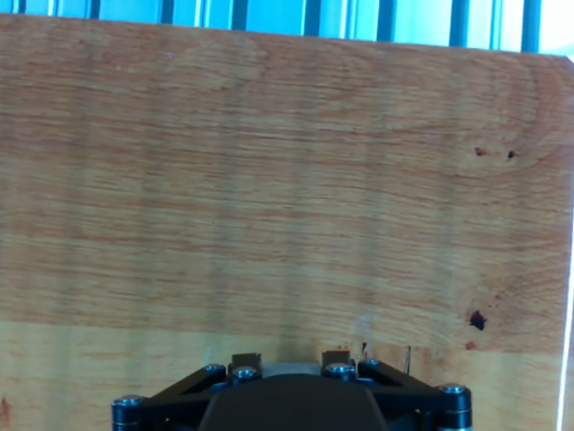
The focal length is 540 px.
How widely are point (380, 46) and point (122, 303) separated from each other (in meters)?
0.20

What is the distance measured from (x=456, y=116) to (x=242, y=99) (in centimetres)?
11.7

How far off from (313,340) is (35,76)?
0.676 feet

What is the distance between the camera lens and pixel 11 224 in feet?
0.95

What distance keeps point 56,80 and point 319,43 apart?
143 mm

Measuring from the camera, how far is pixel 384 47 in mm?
296

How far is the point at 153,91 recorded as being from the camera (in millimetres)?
294

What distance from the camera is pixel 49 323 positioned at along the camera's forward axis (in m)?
0.29

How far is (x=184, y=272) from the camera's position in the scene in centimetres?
29.0

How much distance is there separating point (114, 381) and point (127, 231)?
7.9cm

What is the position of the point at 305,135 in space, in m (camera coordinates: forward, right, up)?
(0.294, 0.010, 0.043)

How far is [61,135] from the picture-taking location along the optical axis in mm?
293

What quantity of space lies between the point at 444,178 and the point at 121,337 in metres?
0.19

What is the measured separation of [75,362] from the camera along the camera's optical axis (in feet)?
0.94

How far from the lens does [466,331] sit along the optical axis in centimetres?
28.9

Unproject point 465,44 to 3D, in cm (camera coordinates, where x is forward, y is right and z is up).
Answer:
(29.8, 9.8, 9.4)

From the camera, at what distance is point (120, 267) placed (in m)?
0.29

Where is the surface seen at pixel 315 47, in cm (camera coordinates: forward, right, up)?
(29.5, 1.5, 9.1)
